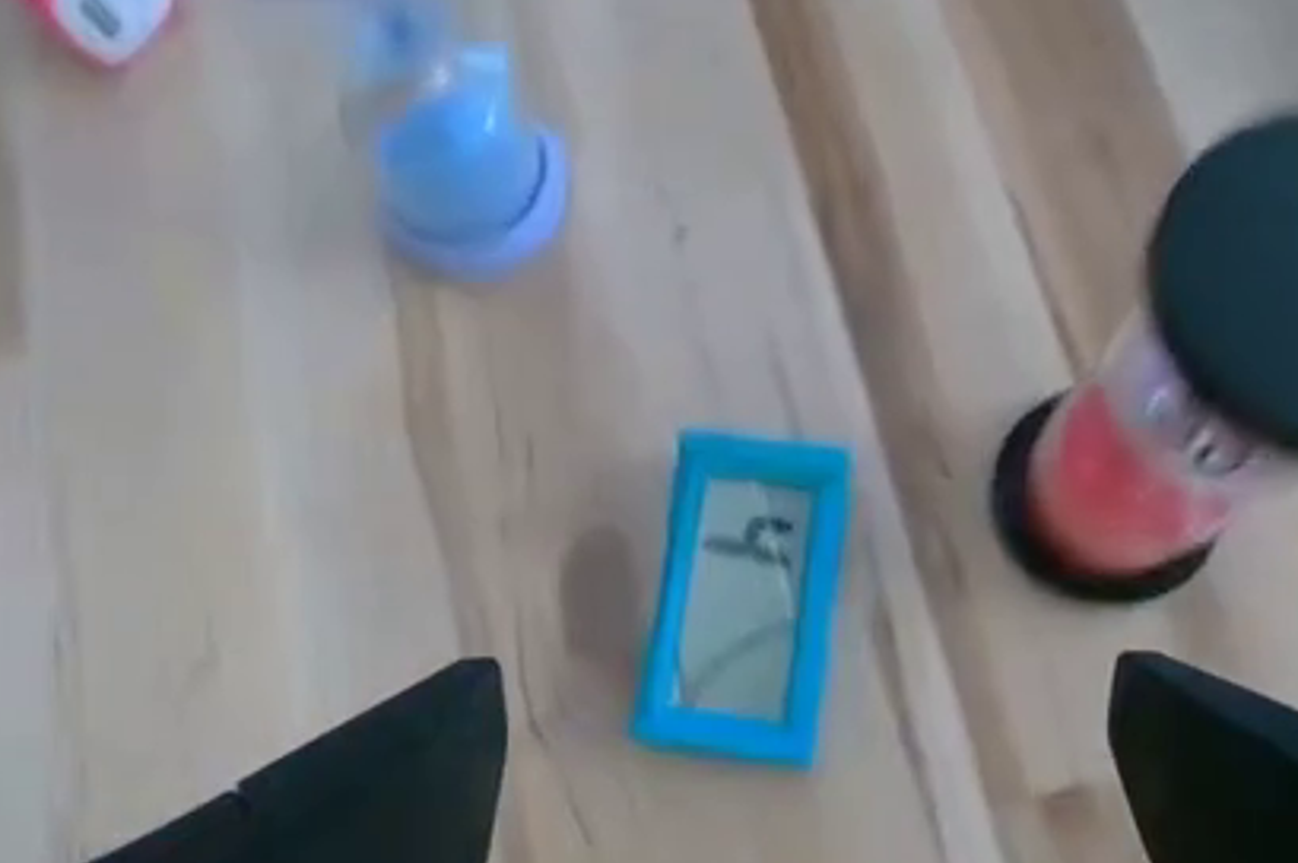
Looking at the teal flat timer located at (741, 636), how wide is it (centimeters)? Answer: I'd put it at 3.4 centimeters.
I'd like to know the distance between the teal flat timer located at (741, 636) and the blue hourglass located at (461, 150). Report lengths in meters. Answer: I'd say 0.113 meters.
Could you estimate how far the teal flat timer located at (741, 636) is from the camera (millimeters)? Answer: Roughly 200 millimeters.
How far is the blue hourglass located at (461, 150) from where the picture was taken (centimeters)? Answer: That's 20.7 centimeters.
